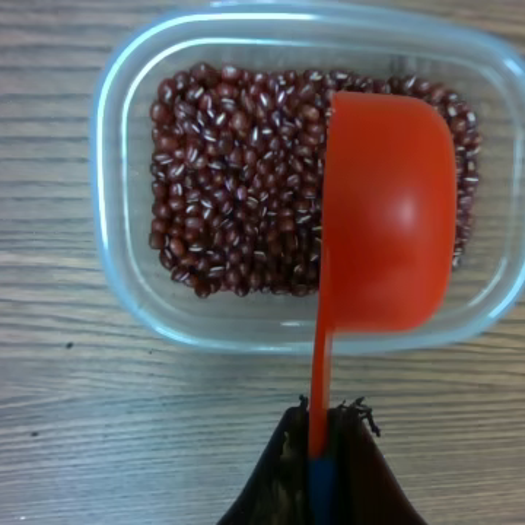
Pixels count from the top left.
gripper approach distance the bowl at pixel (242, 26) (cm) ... 9.6
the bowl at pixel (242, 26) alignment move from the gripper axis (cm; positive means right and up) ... (-3.0, 7.6)
